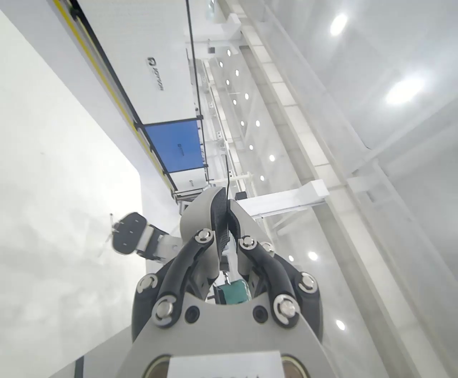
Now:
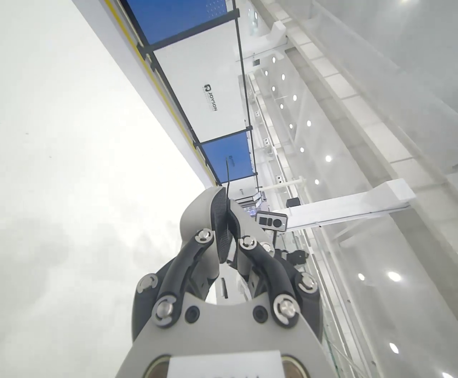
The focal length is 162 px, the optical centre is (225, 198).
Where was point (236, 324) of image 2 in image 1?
on the gripper
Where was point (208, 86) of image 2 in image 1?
[152, 59]
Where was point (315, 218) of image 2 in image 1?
[259, 210]
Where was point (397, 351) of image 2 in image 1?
hidden
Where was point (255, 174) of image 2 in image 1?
[206, 166]
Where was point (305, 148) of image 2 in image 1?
[253, 146]
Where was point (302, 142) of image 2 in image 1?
[252, 140]
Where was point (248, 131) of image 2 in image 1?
[198, 121]
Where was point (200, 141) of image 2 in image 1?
[143, 122]
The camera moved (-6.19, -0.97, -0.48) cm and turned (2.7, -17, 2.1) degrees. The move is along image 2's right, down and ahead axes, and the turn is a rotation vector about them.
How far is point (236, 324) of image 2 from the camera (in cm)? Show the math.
Match in image 1: it moves with the camera, so can't triangulate
Depth by eye ≈ 5.7 cm
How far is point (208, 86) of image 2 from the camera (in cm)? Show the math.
Match in image 1: (152, 59)
Lens distortion: small
Without the rotation = (152, 59) rotated by (-2.7, 17, -2.1) degrees = (202, 84)
Parallax in x = 202 - 208 = -6 px, too small to triangulate
Depth by eye ≈ 192.2 cm
